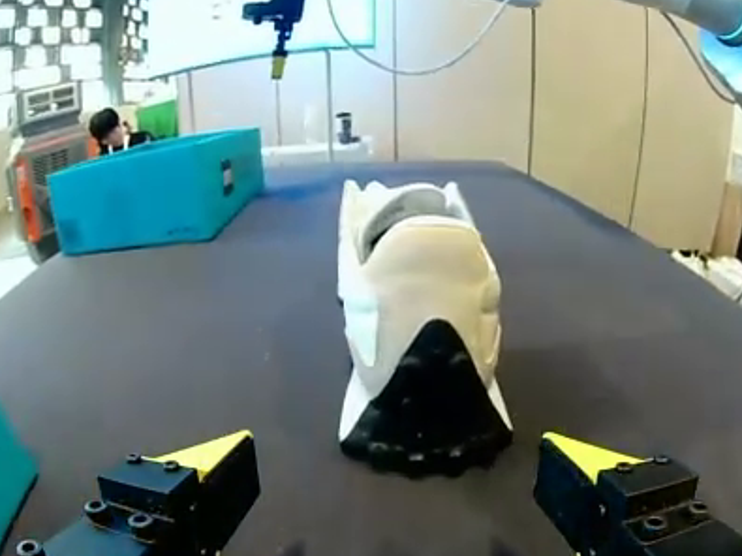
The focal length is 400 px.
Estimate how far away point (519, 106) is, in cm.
209.5
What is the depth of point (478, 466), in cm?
19.0
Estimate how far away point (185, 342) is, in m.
0.290
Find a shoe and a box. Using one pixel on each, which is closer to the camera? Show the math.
Shoe: pixel (417, 280), depth ≈ 15.8 cm
Box: pixel (168, 190), depth ≈ 47.3 cm
Depths: 15.8 < 47.3
Closer: shoe
